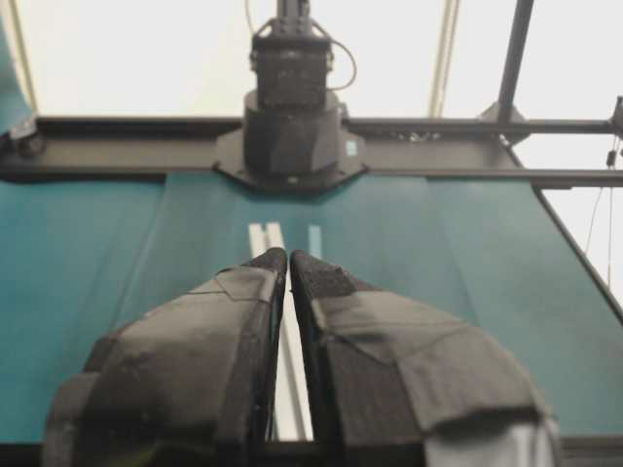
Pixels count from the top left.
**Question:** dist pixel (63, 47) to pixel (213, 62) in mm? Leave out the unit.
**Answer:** 319

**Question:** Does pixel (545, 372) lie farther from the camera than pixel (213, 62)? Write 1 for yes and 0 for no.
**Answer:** 0

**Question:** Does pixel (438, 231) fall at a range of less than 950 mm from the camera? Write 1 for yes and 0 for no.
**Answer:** 1

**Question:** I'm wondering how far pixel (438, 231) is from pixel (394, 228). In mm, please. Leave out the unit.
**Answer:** 49

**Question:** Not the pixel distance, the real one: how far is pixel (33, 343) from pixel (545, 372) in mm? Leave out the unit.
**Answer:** 434

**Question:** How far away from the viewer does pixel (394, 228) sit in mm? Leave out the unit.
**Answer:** 700

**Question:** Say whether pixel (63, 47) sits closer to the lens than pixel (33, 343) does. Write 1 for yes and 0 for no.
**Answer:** 0

